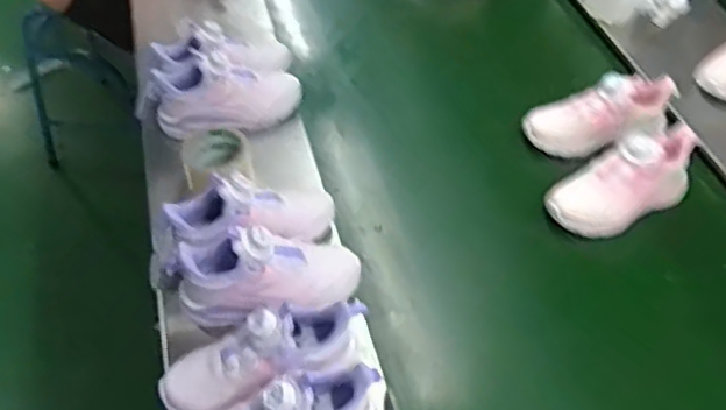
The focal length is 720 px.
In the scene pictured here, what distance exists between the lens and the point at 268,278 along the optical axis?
84.5cm

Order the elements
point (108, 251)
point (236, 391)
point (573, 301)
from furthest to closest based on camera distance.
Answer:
point (108, 251) > point (573, 301) > point (236, 391)

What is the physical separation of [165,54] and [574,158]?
645mm

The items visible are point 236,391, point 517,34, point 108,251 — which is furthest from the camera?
point 108,251

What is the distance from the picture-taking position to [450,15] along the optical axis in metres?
1.435

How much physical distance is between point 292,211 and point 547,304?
0.359 m

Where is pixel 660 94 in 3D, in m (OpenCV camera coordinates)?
(0.451, -0.167, 1.100)

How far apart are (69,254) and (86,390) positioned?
1.388 ft

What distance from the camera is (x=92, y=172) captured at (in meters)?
2.279

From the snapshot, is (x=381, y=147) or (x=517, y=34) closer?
(x=381, y=147)

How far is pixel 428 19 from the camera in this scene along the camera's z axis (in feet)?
4.689

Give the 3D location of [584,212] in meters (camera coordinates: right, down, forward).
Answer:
(0.307, 0.010, 1.004)

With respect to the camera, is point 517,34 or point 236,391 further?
point 517,34

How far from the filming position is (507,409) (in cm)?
85.9

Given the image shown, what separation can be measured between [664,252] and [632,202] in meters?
0.080

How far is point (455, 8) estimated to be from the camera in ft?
4.758

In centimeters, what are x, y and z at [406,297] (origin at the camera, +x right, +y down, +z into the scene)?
(5.7, 12.1, 94.7)

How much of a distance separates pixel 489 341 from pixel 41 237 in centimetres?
175.7

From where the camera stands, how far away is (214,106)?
1103mm

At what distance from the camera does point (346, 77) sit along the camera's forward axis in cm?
128.8

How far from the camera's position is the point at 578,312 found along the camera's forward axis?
94.9 cm

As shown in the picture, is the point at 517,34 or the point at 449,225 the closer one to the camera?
the point at 449,225

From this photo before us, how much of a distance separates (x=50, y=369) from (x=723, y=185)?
1.791 meters
